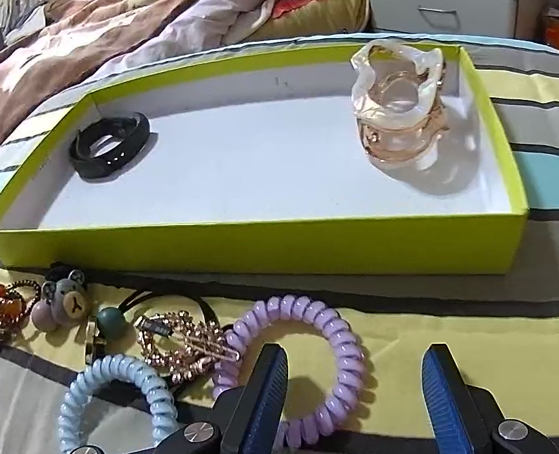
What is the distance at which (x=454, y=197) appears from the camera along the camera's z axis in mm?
165

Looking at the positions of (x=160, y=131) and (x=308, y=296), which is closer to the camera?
(x=308, y=296)

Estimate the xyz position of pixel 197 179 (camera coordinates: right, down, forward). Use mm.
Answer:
(-45, -26, 212)

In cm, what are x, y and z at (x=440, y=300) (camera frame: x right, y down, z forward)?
(5.8, 2.6, 13.3)

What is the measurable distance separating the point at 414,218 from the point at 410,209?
49 millimetres

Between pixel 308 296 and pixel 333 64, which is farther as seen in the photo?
pixel 333 64

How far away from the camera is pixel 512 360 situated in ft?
0.360

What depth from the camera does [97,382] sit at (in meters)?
0.133

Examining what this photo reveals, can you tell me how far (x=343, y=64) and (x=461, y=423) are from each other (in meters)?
0.220

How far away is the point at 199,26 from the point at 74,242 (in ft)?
2.083

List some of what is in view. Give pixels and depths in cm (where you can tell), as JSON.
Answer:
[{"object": "beaded bracelet", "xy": [0, 314]}, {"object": "lime-green tray", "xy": [252, 246], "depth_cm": 14.4}, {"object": "black band", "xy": [110, 144]}]

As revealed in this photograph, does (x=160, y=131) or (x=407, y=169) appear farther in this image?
(x=160, y=131)

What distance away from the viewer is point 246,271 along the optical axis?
0.158m

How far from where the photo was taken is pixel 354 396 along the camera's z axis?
0.112m

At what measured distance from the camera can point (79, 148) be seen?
254mm

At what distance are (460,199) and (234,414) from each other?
0.437 feet

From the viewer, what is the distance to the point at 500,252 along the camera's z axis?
124 mm

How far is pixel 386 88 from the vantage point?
18.1 cm
